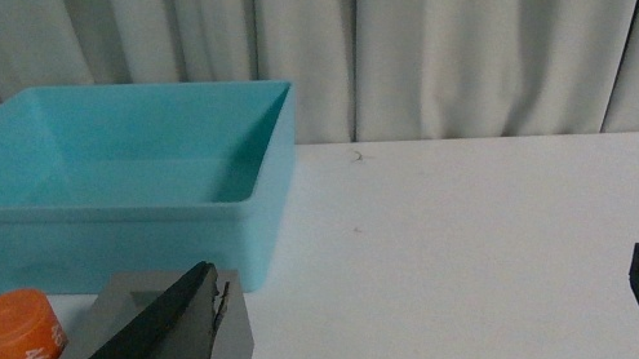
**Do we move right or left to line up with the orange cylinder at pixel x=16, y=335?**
Left

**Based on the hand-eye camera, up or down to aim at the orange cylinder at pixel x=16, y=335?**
Down

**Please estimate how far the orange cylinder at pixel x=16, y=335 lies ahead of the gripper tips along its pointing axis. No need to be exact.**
14 centimetres

